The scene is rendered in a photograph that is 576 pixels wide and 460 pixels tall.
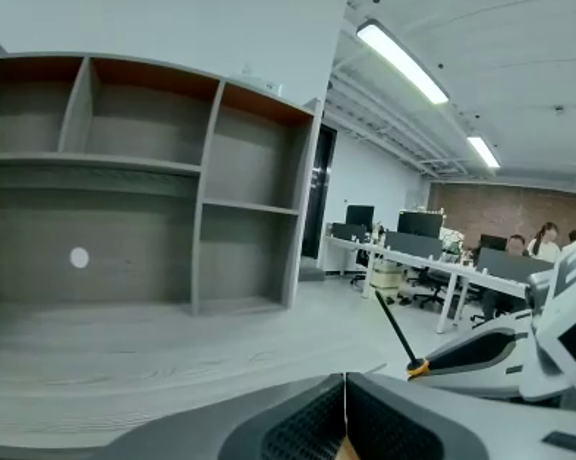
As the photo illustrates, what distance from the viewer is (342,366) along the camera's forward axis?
35.4 centimetres

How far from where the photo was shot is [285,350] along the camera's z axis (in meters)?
0.404

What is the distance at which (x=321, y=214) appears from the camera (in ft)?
12.691

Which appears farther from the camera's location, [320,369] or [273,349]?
[273,349]

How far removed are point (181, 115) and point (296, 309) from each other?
62.0 centimetres

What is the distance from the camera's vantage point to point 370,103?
9.031 ft

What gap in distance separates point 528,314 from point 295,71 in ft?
2.743

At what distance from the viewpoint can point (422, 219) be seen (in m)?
2.292

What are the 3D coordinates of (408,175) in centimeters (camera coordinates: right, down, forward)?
(261.3, -131.6, 447.8)

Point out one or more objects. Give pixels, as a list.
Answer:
- screwdriver (400,334)

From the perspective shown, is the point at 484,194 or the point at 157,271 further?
the point at 484,194

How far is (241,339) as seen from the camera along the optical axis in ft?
1.432

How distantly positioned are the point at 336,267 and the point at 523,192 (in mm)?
4133

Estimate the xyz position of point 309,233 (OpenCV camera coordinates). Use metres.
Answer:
(0.383, 0.060, 3.938)

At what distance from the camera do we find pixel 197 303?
51.7 cm

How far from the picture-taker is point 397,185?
439.2 cm

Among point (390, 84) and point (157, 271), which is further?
point (390, 84)

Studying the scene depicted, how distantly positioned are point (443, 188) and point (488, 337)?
5.606 m
